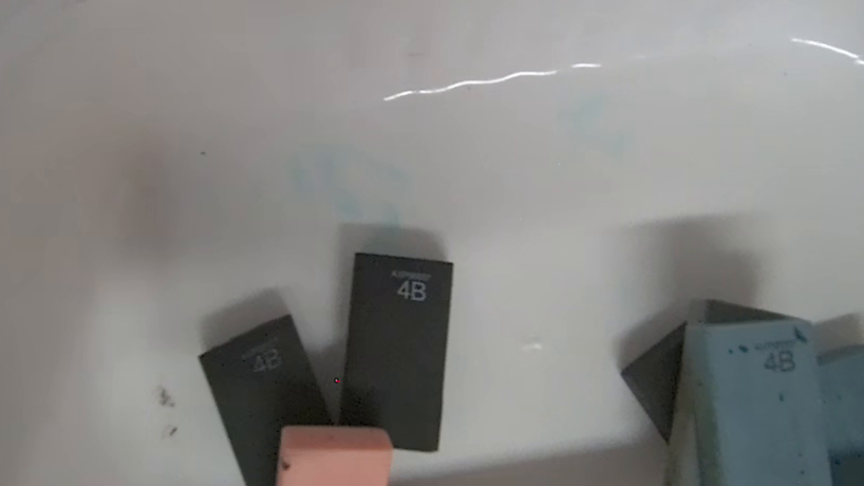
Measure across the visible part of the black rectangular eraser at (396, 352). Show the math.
True size ≈ 2.4 cm
Opposite edges: (347, 348), (445, 356)
Size in the image = √((445 − 347)² + (356 − 348)²) = 98 px
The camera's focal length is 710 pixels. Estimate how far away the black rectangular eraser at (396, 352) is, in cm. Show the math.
Distance from the camera = focal length × true size / size in the image = 710 × 2.4 / 98 = 17.4 cm
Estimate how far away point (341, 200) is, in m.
0.190
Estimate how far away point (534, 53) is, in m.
0.182
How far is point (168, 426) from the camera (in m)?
0.185
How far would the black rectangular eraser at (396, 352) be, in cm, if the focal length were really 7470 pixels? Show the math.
Distance from the camera = focal length × true size / size in the image = 7470 × 2.4 / 98 = 182.9 cm
